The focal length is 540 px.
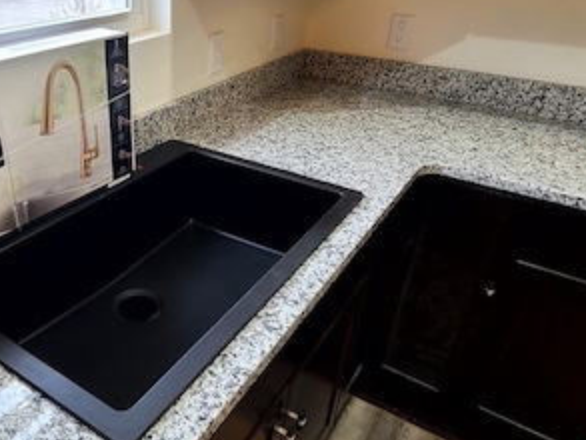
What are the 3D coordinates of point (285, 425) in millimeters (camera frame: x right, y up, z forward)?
(-23, -374, 1012)

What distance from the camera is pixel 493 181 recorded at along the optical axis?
4.52ft

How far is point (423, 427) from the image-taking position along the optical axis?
71.8 inches

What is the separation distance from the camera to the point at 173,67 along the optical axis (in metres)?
1.35

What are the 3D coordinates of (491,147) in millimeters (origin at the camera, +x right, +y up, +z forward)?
(483, 189, 1553)

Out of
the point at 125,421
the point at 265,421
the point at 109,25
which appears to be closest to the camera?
the point at 125,421

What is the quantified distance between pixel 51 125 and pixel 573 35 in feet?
4.81

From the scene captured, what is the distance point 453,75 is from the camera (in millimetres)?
1863

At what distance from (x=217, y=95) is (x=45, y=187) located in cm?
72

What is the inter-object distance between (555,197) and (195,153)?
0.79 meters

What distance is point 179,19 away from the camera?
4.32ft

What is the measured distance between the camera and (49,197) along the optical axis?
954 mm

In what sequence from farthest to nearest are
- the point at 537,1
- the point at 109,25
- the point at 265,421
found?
1. the point at 537,1
2. the point at 109,25
3. the point at 265,421

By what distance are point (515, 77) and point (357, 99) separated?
443 millimetres

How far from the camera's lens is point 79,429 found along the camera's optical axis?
23.2 inches

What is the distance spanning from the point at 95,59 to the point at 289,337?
2.02 ft

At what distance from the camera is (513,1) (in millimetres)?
1733

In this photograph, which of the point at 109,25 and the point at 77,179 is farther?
the point at 109,25

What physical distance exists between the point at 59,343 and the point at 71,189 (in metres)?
0.30

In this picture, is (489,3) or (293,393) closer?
(293,393)

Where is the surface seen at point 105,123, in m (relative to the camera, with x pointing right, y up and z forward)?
(-0.38, 0.20, 1.04)

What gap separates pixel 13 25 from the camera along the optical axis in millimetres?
964

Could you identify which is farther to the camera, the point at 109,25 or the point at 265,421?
the point at 109,25
